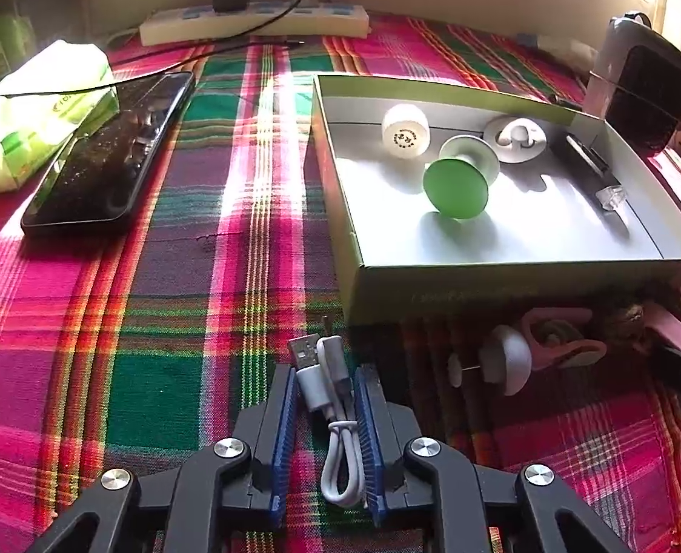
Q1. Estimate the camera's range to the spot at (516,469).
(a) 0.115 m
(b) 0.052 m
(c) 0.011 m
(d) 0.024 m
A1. a

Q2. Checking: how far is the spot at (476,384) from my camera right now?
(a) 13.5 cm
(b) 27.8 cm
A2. a

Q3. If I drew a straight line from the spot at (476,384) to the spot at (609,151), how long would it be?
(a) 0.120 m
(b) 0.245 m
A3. b

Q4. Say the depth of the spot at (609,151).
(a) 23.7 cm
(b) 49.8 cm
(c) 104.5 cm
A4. a

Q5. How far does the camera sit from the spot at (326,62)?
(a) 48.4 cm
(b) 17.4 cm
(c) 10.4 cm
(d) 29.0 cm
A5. d

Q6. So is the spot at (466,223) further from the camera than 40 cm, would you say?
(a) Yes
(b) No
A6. b

